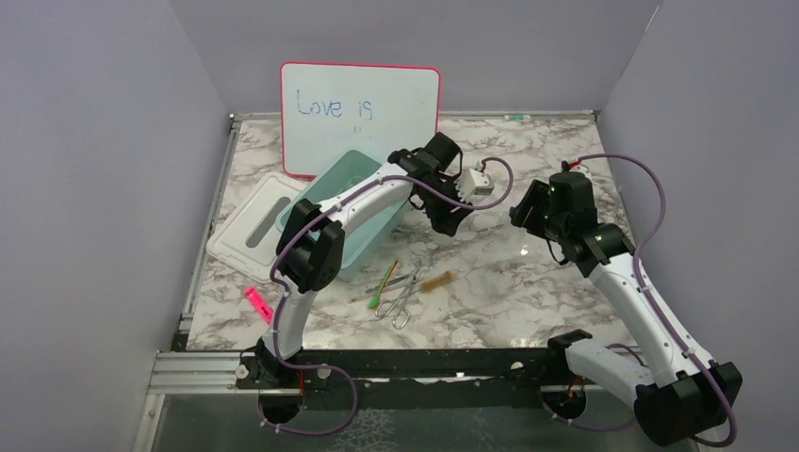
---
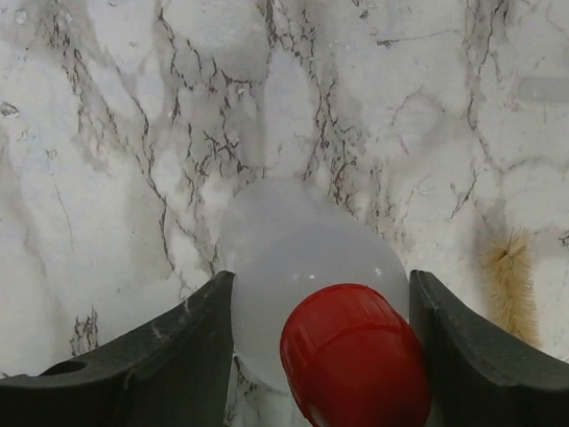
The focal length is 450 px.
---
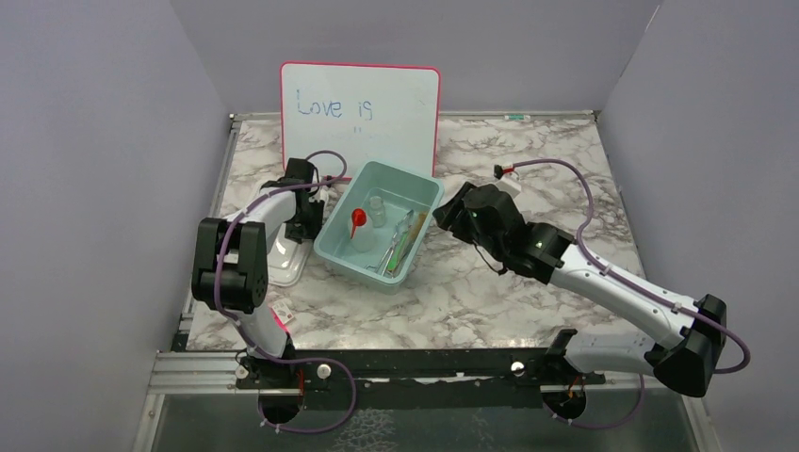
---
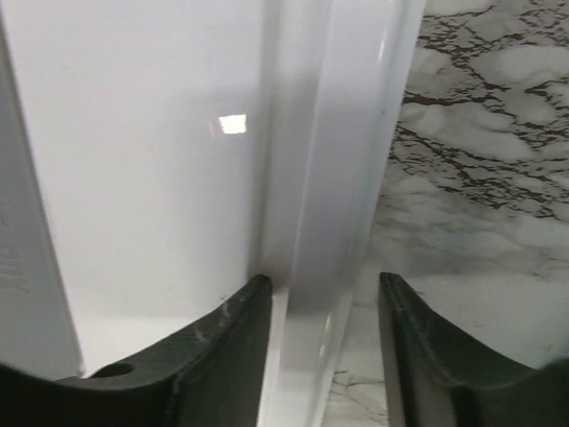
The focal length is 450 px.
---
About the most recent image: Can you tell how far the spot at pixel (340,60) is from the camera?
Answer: 0.12 metres.
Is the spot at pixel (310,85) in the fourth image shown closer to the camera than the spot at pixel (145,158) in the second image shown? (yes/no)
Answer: Yes.
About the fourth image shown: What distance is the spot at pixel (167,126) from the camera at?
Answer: 0.13 metres.
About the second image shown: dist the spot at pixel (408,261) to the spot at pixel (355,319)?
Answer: 0.14 metres.
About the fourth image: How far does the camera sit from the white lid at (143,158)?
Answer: 0.14 metres.
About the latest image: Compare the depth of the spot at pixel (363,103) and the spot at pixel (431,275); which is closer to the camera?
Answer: The spot at pixel (363,103).
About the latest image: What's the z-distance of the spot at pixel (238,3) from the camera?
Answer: 0.11 metres.
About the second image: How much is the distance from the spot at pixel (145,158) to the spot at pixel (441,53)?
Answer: 0.15 metres.
